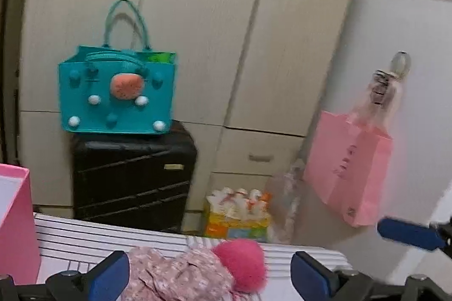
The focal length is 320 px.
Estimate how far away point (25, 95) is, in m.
0.848
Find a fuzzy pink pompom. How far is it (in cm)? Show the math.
Pixel: (242, 256)
Edges: (231, 240), (260, 290)
Apparent size = √((260 − 231)² + (290 − 240)²) = 58 px
Physical size ≈ 6.0 cm
Distance from the camera = focal length × physical size / apparent size = 320 × 6.0 / 58 = 33.1 cm
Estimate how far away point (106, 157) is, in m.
0.800
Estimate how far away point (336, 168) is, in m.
0.902
